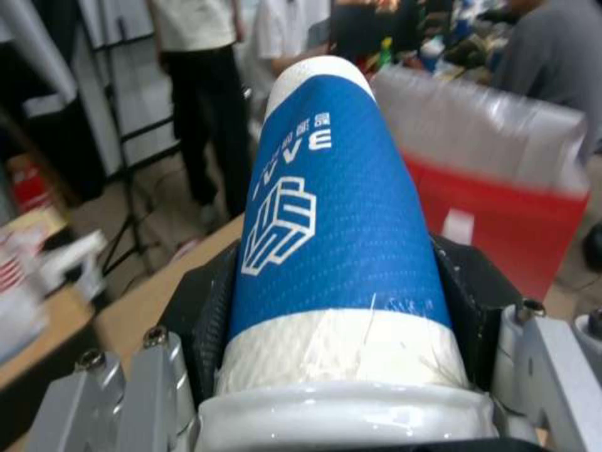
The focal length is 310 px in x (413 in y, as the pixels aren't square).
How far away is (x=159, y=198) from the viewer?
2195 mm

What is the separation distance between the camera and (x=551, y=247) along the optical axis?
303mm

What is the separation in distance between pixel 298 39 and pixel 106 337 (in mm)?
1658

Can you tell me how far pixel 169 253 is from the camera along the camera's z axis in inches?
71.98

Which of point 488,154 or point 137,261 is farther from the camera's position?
point 137,261

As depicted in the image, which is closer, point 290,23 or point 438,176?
point 438,176

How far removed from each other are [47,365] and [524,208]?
623mm

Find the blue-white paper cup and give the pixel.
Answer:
[332,231]

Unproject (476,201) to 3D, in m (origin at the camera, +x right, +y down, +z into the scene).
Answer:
(0.181, -0.023, 0.312)

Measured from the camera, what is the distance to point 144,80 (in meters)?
2.317

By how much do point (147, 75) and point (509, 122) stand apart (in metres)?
2.507

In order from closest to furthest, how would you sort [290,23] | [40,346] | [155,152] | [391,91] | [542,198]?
1. [542,198]
2. [40,346]
3. [391,91]
4. [290,23]
5. [155,152]

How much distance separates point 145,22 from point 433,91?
2.219 metres

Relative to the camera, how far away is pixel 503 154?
47.3 centimetres

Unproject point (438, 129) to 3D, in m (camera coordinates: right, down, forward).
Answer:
(0.237, -0.132, 0.526)

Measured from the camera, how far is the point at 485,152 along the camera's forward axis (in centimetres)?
49.0

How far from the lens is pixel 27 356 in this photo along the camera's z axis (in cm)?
43.5

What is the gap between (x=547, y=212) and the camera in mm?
292
